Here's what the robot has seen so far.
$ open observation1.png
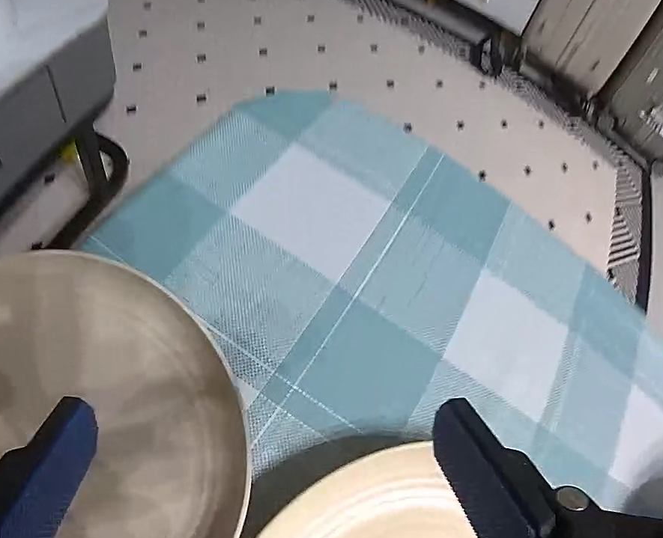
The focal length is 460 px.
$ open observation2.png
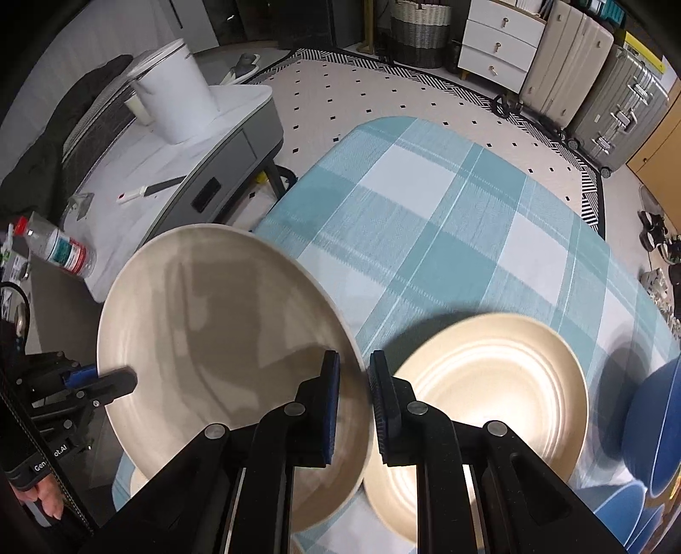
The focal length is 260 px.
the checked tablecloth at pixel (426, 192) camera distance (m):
0.23
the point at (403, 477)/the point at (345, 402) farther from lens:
point at (403, 477)
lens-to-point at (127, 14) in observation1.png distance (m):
1.00
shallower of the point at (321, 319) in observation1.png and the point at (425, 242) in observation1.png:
point at (321, 319) in observation1.png
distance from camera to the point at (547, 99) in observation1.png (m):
1.22
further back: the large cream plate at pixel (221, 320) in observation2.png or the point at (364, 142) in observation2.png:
point at (364, 142) in observation2.png
